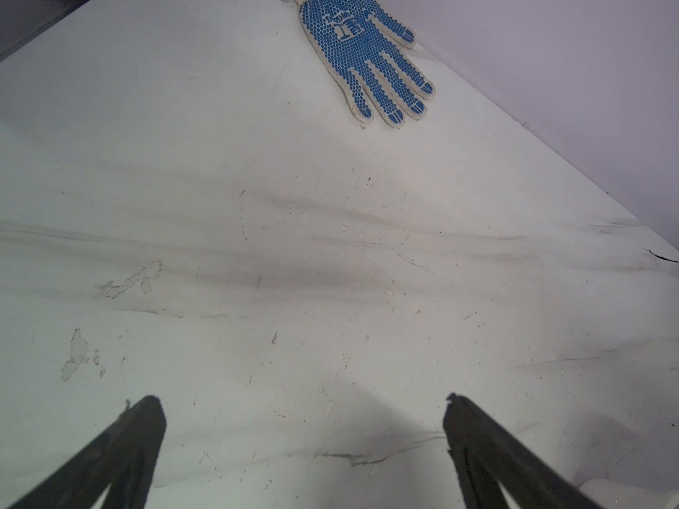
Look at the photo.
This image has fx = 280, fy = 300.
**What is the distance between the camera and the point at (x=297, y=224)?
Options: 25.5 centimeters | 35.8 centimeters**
25.5 centimeters

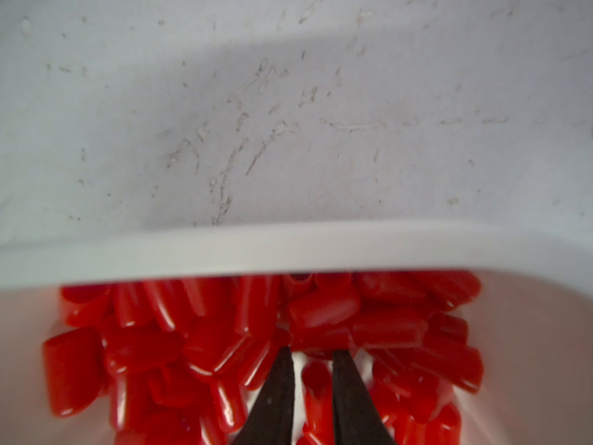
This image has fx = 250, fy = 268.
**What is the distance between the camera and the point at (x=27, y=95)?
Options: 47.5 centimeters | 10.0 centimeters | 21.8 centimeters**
10.0 centimeters

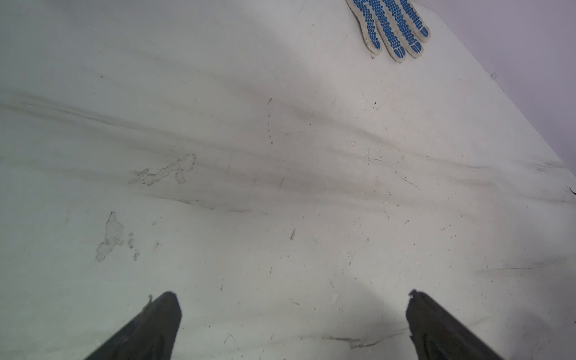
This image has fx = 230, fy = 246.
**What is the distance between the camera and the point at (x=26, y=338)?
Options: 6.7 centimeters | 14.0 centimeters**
14.0 centimeters

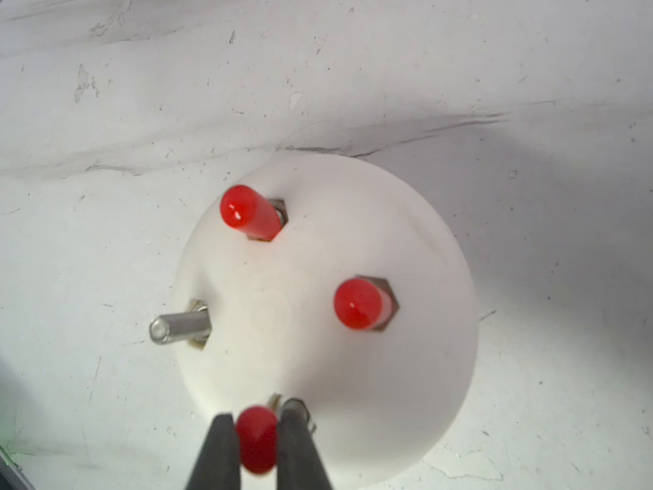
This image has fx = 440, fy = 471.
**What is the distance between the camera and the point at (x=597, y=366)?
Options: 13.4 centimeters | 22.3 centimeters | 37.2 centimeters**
22.3 centimeters

